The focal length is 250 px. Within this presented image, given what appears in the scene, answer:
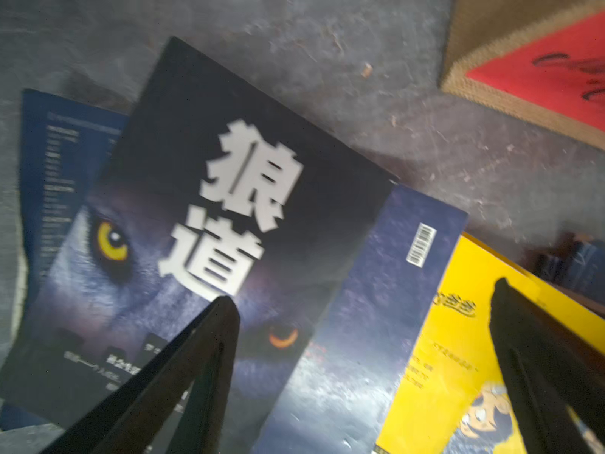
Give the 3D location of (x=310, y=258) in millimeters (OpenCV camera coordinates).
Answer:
(5, 17, 153)

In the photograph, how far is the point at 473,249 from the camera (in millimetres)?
184

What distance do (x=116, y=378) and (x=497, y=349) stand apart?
0.186 metres

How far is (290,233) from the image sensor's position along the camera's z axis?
15.0 centimetres

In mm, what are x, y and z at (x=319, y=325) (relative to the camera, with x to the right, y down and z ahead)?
(11, 57, 160)

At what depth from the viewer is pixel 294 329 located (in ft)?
0.497

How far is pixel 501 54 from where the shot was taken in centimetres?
16.7

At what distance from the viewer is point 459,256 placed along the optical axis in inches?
7.21

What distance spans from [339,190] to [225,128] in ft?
0.241

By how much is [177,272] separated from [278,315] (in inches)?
2.42

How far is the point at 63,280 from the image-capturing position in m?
0.137

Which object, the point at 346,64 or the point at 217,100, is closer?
the point at 217,100

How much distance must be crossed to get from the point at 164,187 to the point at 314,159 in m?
0.085

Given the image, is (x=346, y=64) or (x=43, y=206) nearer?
(x=43, y=206)

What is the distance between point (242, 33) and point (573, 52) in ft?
0.699

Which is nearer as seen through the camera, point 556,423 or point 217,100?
point 556,423

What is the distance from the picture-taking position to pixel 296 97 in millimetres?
196

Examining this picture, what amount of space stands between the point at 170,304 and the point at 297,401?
0.096m

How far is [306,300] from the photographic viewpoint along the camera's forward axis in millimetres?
152

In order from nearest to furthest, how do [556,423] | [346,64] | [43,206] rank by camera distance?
[556,423] → [43,206] → [346,64]

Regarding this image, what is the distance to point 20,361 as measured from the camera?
0.133 metres

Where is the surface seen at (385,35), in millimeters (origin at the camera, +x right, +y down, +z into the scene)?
(73, -158, 218)

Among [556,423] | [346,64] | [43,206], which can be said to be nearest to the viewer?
[556,423]
